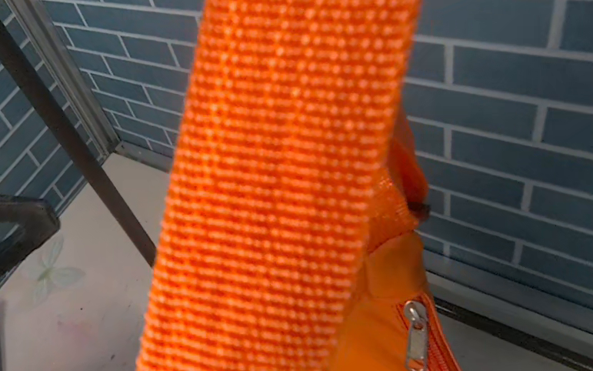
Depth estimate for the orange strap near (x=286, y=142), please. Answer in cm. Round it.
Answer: 7
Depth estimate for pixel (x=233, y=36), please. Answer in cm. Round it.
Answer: 7
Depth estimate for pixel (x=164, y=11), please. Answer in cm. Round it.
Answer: 57
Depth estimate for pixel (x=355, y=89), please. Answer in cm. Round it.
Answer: 7
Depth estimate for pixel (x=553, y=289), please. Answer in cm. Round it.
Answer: 60
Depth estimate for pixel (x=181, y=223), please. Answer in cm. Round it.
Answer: 8
